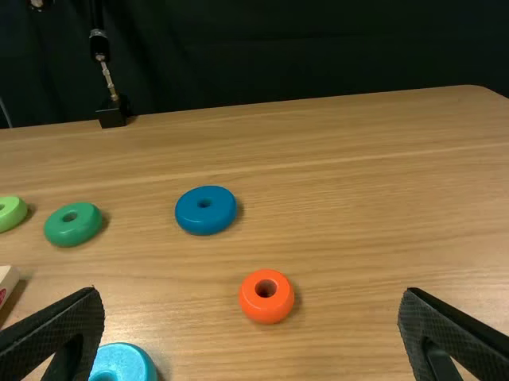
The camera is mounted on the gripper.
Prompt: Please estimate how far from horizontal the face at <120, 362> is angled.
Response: 1 degree

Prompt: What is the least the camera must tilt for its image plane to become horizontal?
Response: 53 degrees

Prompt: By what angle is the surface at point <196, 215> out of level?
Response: 5 degrees

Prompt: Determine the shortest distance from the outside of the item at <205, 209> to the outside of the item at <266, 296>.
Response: 8cm

